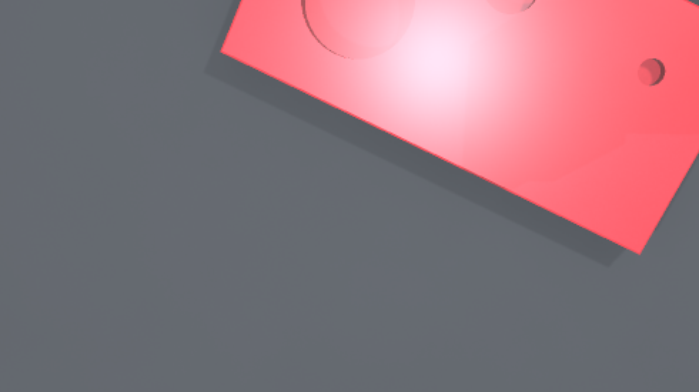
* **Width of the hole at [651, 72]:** 0.7 centimetres
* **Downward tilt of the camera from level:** 80 degrees
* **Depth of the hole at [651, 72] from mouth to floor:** 0.4 centimetres
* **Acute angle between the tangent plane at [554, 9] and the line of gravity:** 90 degrees
